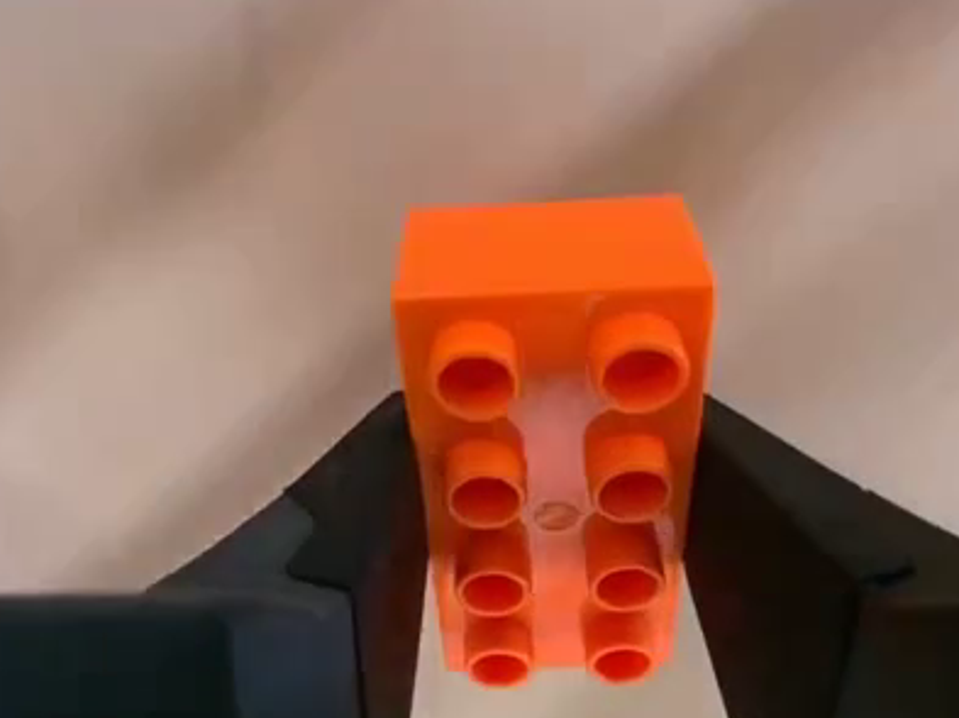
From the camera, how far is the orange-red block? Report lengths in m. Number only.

0.076

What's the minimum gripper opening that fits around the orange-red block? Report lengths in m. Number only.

0.030

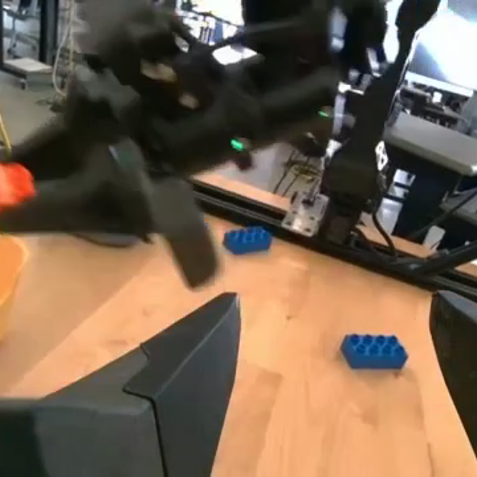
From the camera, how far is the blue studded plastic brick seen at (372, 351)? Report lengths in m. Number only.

0.443

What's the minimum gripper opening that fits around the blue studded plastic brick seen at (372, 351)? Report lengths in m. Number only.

0.034

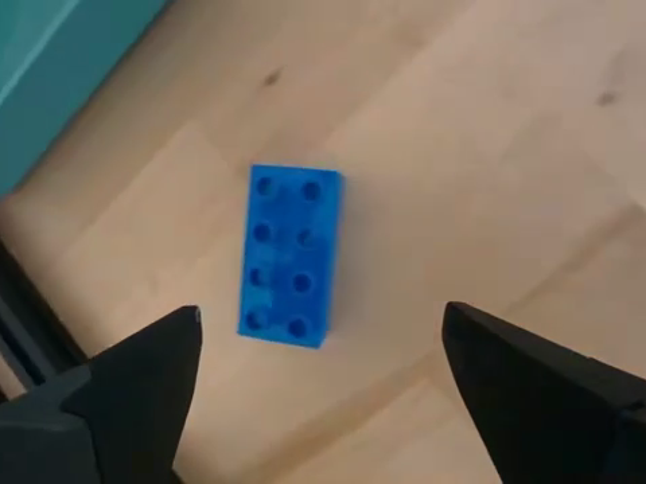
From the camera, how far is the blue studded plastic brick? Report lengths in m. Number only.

0.148

